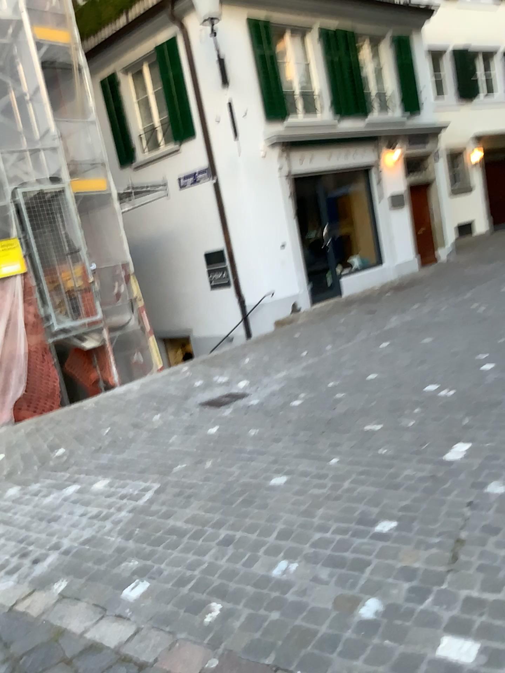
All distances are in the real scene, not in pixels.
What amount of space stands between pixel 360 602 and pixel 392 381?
2.83m

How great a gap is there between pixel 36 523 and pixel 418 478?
2266 mm

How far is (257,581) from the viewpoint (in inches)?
92.0

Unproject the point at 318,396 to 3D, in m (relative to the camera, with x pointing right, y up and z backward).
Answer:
(0.57, -0.58, -4.77)

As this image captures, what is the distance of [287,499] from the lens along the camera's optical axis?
2.99m

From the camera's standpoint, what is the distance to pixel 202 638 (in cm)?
208

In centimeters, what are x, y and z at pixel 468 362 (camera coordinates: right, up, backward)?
(184, -29, -475)

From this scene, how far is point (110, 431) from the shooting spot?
4.92 m

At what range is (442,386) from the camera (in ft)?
14.2

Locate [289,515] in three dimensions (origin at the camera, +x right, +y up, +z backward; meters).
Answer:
(0.19, -0.94, -2.82)

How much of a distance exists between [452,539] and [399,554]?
0.77 feet

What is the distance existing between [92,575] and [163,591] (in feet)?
1.48

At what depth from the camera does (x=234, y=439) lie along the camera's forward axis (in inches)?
164

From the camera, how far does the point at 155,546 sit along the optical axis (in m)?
2.81

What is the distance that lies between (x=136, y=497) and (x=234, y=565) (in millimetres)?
1167

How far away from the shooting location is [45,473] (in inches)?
167

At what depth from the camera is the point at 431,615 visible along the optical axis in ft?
6.31
